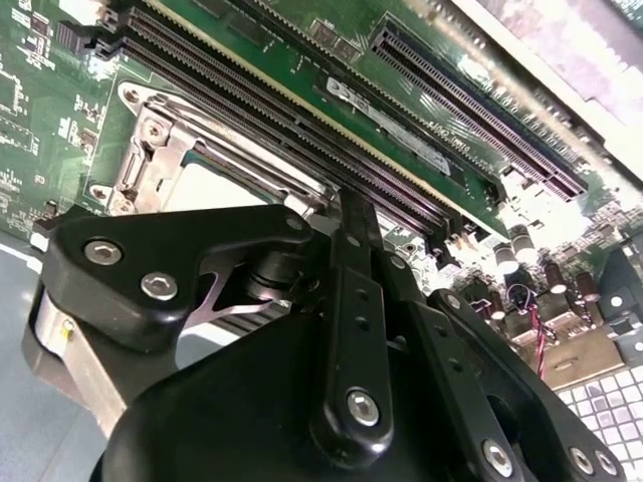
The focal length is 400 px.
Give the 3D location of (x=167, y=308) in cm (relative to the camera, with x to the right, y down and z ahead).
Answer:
(-2.7, 1.2, 6.9)

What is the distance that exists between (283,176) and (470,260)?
0.08 metres

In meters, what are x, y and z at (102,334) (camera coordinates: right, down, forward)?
(-0.039, 0.017, 0.070)

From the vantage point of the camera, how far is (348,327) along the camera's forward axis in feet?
0.26

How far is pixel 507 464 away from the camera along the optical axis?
63 millimetres

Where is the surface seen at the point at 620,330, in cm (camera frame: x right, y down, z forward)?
(12.2, 3.7, 15.9)

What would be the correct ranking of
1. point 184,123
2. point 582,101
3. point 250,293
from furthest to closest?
point 184,123 → point 250,293 → point 582,101

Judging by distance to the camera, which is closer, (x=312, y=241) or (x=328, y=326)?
(x=328, y=326)

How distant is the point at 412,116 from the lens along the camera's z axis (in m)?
0.13

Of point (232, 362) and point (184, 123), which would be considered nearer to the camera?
point (232, 362)

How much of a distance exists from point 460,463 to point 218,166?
5.01 inches

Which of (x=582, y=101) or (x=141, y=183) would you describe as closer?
(x=582, y=101)

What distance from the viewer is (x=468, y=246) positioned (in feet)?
0.49

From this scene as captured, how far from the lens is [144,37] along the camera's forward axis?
126mm

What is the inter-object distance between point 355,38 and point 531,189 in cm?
8.4

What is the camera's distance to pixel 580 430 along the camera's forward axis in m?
0.08

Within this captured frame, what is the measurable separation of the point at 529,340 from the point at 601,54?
0.538ft

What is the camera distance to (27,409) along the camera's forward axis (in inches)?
6.73

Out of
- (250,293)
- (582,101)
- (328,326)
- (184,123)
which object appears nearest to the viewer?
(582,101)

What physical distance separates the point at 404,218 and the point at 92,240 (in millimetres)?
116

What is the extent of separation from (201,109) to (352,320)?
0.10 metres

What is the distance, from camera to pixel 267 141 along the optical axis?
145 mm

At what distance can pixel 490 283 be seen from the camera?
0.19m
